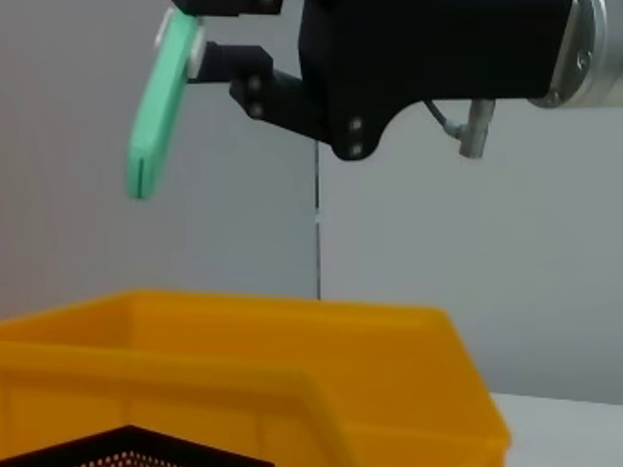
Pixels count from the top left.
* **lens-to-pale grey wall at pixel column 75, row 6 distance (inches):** 26.0
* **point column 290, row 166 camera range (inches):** 35.0
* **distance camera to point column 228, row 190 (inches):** 31.9
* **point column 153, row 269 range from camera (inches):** 28.8
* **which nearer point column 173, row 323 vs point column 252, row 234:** point column 173, row 323
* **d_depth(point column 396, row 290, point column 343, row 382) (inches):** 14.6
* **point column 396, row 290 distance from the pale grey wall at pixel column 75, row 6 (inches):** 15.0
